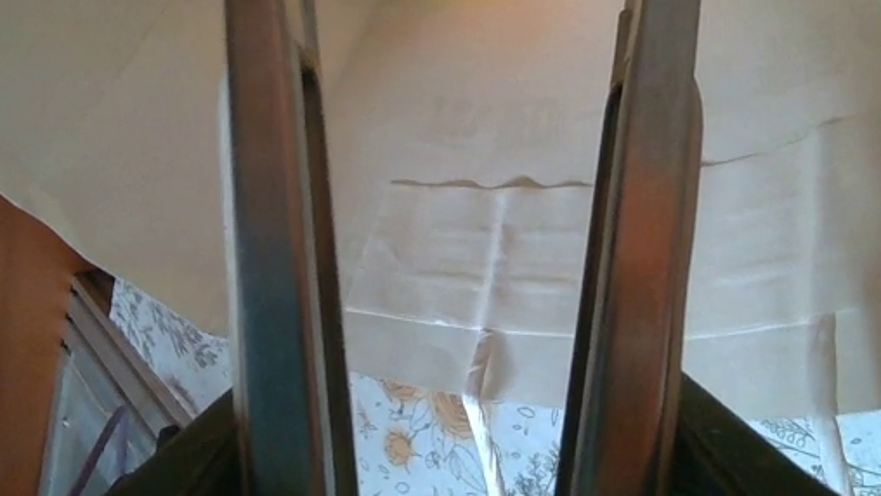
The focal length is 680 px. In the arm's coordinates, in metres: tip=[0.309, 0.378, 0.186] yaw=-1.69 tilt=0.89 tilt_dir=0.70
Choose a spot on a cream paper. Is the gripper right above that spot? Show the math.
Cream paper: at (56, 56)
Spot straight below the gripper: (460, 385)
Offset right in the picture: about -0.099 m
Offset up in the picture: about 0.062 m
Picture right, in the arm's axes = (cos(yaw), sin(yaw)) = (cos(-1.69), sin(-1.69)) = (-0.119, -0.993)
Picture up, in the arm's axes = (-sin(yaw), cos(yaw)) = (0.993, -0.119)
Move = offset right * picture right + offset up * picture up = -0.099 * (-0.119, -0.993) + 0.062 * (0.993, -0.119) = (0.073, 0.091) m
Goal = tip + move = (0.309, 0.378) + (0.073, 0.091) = (0.382, 0.469) m
Distance to move = sqrt(0.073^2 + 0.091^2) = 0.117 m
Lined up (within 0.02 m)? 0.117 >= 0.02, so no
